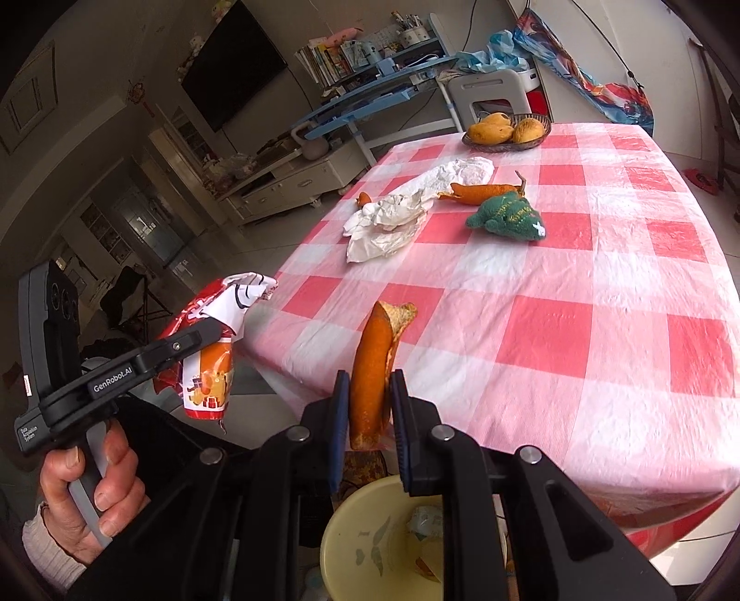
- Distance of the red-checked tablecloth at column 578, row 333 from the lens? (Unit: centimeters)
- 13.2 cm
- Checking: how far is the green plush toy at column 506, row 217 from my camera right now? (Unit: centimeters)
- 19.6 cm
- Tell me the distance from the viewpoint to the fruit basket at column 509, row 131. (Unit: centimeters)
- 30.7 cm
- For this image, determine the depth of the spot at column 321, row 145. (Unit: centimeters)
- 141.1 cm
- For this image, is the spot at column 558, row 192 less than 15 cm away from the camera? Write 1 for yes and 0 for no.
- 0
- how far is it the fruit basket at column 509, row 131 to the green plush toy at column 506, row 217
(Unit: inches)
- 9.0 in
